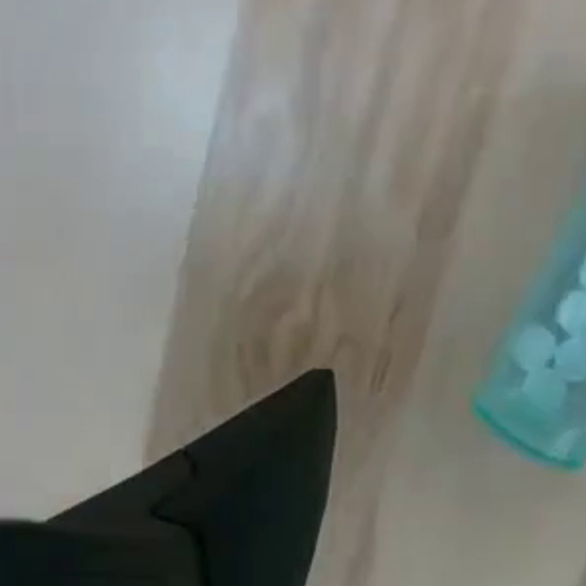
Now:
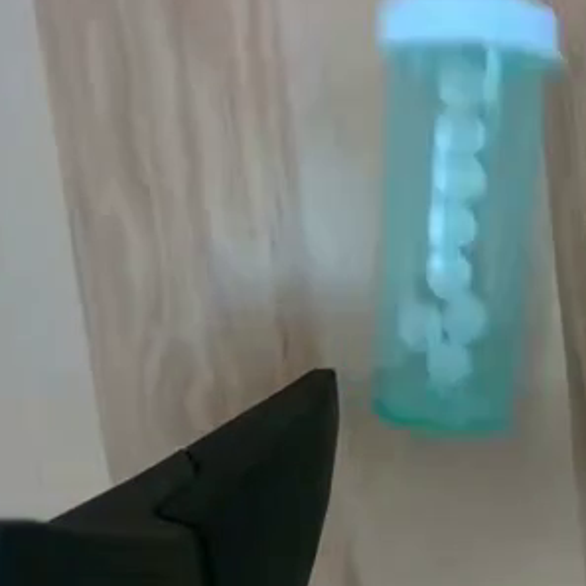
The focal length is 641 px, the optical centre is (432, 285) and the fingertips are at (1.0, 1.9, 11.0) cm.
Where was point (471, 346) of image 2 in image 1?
[570, 384]
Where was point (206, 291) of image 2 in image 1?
[336, 233]
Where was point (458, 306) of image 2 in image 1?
[575, 345]
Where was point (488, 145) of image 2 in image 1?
out of view
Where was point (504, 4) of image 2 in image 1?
out of view
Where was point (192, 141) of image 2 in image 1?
[384, 81]
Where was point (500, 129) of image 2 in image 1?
out of view
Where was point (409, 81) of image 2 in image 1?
out of view
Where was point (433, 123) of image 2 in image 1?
out of view
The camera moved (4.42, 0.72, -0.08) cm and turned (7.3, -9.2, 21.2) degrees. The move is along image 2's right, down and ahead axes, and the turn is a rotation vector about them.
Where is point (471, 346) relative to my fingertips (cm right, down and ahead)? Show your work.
In image 1: (570, 384)
Lens distortion: small
With the camera's turn undone = (570, 384) rotated by (-7.3, 9.2, -21.2) degrees = (730, 394)
Shift in x = 730 − 471 = 259 px
Pixels from centre = 730 − 432 = 298 px
Depth = (focal length × move right − pixels from centre × move ahead) ÷ shift = (641 × 4.42 − 298 × (-0.08)) ÷ 259 = (2833.22 − (-23.84)) ÷ 259 = 2857.06 ÷ 259 = 11.0 cm
Right of the camera = (x − centre x) × depth ÷ focal length = (471 − 432) × 11.0 ÷ 641 = 0.7 cm
Down from the camera = (y − centre y) × depth ÷ focal length = (346 − 285) × 11.0 ÷ 641 = 1.0 cm
From the fingertips = (right, down, depth) − fingertips = (0.7, 1.0, 11.0) − (1.0, 1.9, 11.0) = (-0.3, -0.9, 0.0) cm
Would the fingertips close on that exact spot? yes
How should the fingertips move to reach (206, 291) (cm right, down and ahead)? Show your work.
In image 1: (336, 233)
Lens distortion: small
With the camera's turn undone = (336, 233) rotated by (-7.3, 9.2, -21.2) degrees = (440, 332)
Shift in x = 440 − 206 = 234 px
Pixels from centre = 440 − 432 = 8 px
Depth = (focal length × move right − pixels from centre × move ahead) ÷ shift = (641 × 4.42 − 8 × (-0.08)) ÷ 234 = (2833.22 − (-0.64)) ÷ 234 = 2833.86 ÷ 234 = 12.1 cm
Right of the camera = (x − centre x) × depth ÷ focal length = (206 − 432) × 12.1 ÷ 641 = -4.3 cm
Down from the camera = (y − centre y) × depth ÷ focal length = (291 − 285) × 12.1 ÷ 641 = 0.1 cm
From the fingertips = (right, down, depth) − fingertips = (-4.3, 0.1, 12.1) − (1.0, 1.9, 11.0) = (-5.3, -1.8, 1.1) cm
Would the fingertips close on that exact spot? no
